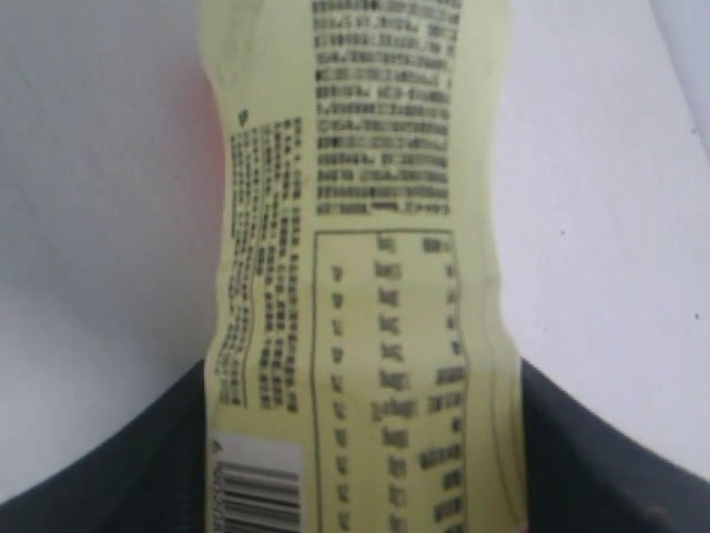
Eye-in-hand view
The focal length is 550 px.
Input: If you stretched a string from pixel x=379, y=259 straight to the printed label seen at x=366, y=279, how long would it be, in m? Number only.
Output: 0.004
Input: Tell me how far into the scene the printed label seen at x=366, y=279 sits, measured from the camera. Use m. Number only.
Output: 0.082
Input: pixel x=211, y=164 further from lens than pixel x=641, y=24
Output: nope
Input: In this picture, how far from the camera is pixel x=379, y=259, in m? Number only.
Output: 0.083
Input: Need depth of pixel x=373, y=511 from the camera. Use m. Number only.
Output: 0.078
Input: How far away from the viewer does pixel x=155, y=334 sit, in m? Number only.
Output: 0.134
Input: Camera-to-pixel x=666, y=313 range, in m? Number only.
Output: 0.185
